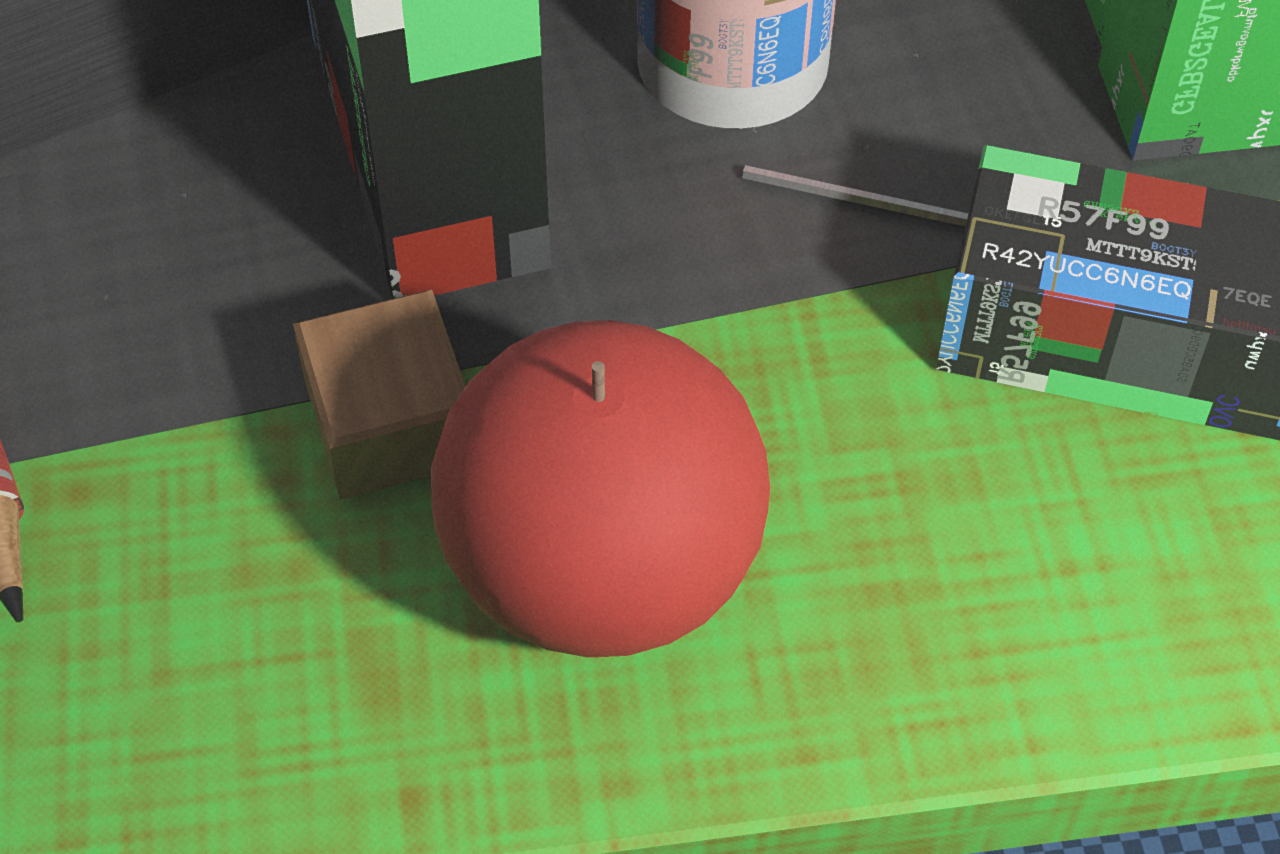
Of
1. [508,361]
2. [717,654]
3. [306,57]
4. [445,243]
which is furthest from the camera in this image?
[306,57]

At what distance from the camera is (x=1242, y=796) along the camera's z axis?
0.475 metres

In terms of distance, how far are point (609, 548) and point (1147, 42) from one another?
210 mm

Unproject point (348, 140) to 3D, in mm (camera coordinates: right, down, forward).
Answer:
(-74, -73, 549)

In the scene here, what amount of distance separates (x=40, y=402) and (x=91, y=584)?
2.11 inches

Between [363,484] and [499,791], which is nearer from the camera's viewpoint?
[499,791]

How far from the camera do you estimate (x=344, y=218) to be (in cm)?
54.9

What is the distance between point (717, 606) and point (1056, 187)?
5.33 inches

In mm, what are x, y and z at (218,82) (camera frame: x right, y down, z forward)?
(-112, -92, 576)

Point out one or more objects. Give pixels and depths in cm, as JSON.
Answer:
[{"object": "block", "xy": [380, 389], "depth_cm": 48.8}]

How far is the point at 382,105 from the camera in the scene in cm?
47.6

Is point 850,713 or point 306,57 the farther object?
point 306,57

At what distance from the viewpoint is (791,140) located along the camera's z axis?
56.5cm

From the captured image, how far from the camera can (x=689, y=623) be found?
17.64 inches

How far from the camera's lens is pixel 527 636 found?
45.1 centimetres

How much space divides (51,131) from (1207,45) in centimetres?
29.4

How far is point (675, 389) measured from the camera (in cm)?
43.9

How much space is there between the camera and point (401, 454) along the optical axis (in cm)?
49.1
